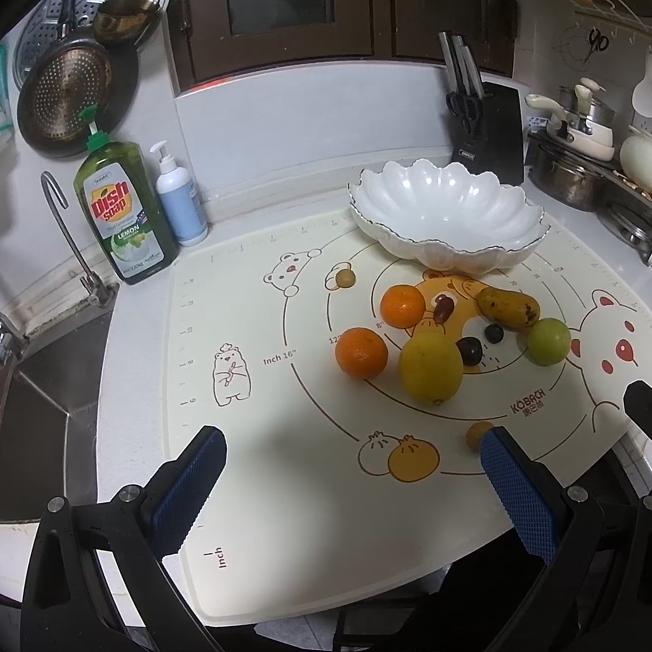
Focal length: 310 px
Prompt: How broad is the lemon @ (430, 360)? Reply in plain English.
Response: I'd estimate 2.1 inches.

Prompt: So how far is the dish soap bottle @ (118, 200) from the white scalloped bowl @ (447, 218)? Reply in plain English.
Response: ~19.7 inches

